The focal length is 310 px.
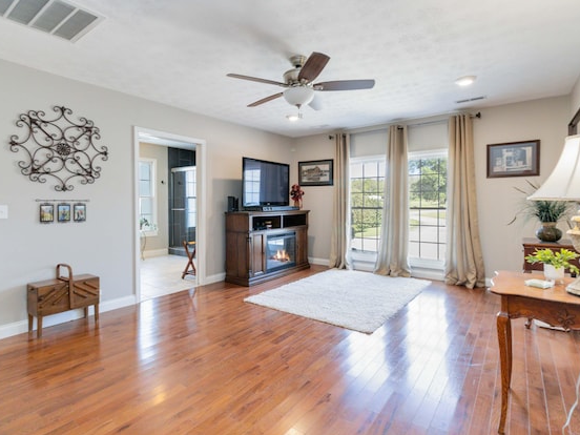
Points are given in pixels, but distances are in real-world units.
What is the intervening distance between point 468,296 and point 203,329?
3447 millimetres

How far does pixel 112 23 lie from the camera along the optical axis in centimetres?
235

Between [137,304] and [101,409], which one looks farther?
[137,304]

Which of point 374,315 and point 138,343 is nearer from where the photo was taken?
point 138,343

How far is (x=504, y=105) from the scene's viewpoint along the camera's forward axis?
14.8 ft

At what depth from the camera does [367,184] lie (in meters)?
5.98

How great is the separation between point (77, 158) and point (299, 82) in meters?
2.58

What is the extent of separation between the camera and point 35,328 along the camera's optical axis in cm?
318

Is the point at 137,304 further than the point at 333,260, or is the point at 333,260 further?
the point at 333,260

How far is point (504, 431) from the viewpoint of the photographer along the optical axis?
69.3 inches

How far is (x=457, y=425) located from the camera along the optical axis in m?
1.82

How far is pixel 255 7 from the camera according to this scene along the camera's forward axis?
2164 millimetres

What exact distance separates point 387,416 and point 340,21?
2.71 meters

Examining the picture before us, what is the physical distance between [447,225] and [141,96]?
15.7 ft

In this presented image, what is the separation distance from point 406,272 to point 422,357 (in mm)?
2858

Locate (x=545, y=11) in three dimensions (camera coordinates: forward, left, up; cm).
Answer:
(225, -183, 148)

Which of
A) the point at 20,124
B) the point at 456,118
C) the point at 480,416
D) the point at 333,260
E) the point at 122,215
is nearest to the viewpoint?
the point at 480,416

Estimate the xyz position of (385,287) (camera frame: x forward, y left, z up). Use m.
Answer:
(4.67, -1.41, -1.03)

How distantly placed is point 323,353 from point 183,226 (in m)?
6.02

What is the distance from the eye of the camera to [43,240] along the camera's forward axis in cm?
327

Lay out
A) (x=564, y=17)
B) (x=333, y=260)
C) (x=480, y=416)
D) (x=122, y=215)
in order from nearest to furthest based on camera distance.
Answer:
(x=480, y=416), (x=564, y=17), (x=122, y=215), (x=333, y=260)

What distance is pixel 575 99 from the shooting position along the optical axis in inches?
147

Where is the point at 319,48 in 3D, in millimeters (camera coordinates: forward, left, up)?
(2743, -262, 1476)
